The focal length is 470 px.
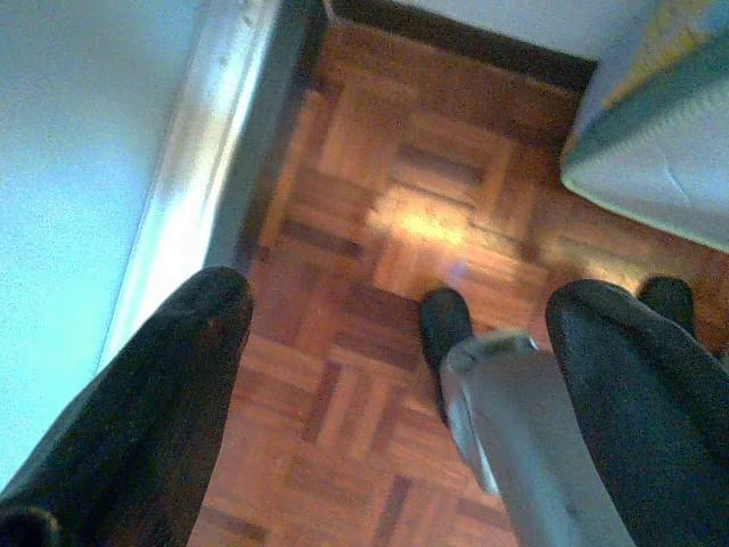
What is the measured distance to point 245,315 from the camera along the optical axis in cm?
9.2

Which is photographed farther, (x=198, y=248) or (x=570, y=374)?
(x=198, y=248)

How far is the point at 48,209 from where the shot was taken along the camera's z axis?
332 millimetres

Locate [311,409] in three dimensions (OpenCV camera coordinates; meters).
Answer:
(-0.080, 0.193, 0.653)

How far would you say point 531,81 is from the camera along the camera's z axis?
60.9cm

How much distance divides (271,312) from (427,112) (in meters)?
0.350

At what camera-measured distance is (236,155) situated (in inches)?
21.37

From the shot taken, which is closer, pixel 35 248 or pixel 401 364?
pixel 35 248

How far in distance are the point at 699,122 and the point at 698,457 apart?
0.307 meters

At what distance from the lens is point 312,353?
64.9 centimetres

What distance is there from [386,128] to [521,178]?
7.61 inches

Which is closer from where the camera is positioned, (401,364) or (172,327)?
(172,327)

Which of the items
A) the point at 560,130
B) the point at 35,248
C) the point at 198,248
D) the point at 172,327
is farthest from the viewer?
the point at 560,130

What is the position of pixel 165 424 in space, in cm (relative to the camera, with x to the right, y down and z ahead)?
(-2.7, 2.0, 6.1)

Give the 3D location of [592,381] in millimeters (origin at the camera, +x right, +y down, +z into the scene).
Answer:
(41, 20, 85)

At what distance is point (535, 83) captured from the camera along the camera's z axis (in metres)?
0.613

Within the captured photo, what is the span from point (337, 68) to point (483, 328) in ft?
1.334

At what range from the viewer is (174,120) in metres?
0.479

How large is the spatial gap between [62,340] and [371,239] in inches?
14.83

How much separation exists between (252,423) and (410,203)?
0.383 meters

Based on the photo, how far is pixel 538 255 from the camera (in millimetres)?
625

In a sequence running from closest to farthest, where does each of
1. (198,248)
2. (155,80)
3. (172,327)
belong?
(172,327) < (155,80) < (198,248)

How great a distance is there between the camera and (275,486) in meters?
0.663
